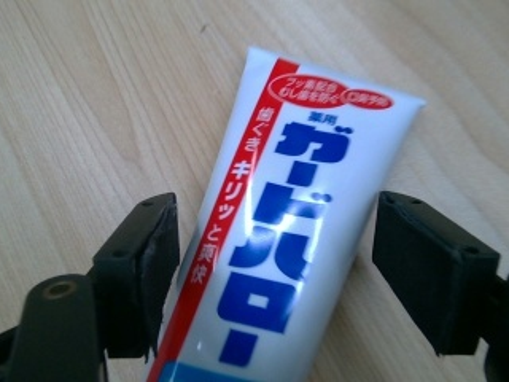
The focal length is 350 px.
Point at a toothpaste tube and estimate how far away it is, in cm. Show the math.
Position in the image: (318, 123)
Opposite edges: (200, 212), (350, 260)
Size in pixels = sqrt((350 - 200)**2 + (260 - 212)**2) = 157 px
Actual size ~ 4.1 cm
Distance from the camera = focal length * actual size / size in pixels = 350 * 4.1 / 157 = 9.1 cm
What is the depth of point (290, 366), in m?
0.083
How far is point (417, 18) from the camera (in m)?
0.130
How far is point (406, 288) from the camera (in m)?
0.081
